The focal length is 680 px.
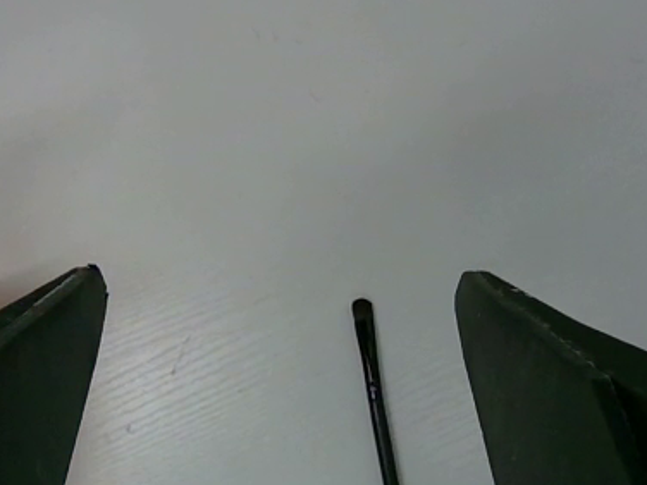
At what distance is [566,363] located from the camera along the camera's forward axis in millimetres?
94

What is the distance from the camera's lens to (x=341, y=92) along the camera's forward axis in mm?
399

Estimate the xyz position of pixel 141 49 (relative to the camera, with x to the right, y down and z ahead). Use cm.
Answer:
(-11.9, -12.7, 43.1)

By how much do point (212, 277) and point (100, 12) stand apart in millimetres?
216

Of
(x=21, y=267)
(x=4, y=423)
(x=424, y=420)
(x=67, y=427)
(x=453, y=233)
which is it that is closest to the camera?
(x=4, y=423)

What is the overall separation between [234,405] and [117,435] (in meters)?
0.062

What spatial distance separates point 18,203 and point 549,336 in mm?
370

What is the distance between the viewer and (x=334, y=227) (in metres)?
0.368

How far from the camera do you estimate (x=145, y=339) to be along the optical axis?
35.9 centimetres

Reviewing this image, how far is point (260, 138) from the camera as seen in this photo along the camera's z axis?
1.294 feet

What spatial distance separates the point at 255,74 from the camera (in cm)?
41.2

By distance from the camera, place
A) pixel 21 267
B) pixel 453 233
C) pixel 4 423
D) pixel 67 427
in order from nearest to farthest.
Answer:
pixel 4 423 → pixel 67 427 → pixel 453 233 → pixel 21 267

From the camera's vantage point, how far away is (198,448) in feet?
1.101

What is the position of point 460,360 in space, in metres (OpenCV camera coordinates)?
(0.065, 0.056, 0.336)

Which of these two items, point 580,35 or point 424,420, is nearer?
point 424,420

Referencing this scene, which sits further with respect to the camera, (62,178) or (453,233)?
(62,178)

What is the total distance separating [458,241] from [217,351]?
137mm

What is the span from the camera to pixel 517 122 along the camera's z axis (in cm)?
37.7

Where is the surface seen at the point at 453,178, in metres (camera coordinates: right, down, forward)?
(0.070, -0.035, 0.370)

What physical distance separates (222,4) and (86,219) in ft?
0.550

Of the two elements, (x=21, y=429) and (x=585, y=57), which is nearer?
(x=21, y=429)

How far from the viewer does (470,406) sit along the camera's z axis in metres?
0.328

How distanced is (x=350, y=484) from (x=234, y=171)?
17.8 centimetres
